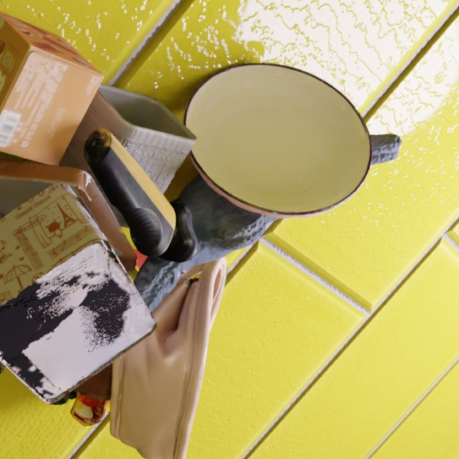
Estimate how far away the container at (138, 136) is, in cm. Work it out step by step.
Endpoints: (78, 125), (188, 155)
Actual span ≈ 11.2 cm
Span in the image = √((188 − 78)² + (155 − 125)²) = 114 px
Focal length ≈ 780 px
Distance = focal length × actual span ÷ span in the image = 780 × 11.2 ÷ 114 = 76.6 cm
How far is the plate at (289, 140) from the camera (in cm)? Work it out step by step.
Endpoints: (190, 152), (371, 152)
Actual span ≈ 18.5 cm
Span in the image = 371 − 190 = 181 px
Distance = focal length × actual span ÷ span in the image = 780 × 18.5 ÷ 181 = 79.7 cm
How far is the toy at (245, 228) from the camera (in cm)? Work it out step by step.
Endpoints: (140, 295), (397, 135)
Actual span ≈ 32.8 cm
Span in the image = √((397 − 140)² + (295 − 135)²) = 303 px
Distance = focal length × actual span ÷ span in the image = 780 × 32.8 ÷ 303 = 84.4 cm
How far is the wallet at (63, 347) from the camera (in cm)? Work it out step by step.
Endpoints: (43, 399), (114, 340)
Actual span ≈ 10.0 cm
Span in the image = √((114 − 43)² + (399 − 340)²) = 92 px
Distance = focal length × actual span ÷ span in the image = 780 × 10.0 ÷ 92 = 84.8 cm
